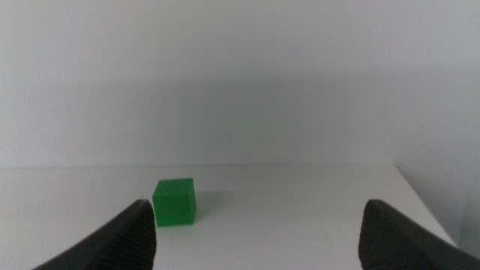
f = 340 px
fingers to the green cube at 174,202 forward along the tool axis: 12.2 inches.
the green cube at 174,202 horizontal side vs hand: Left.
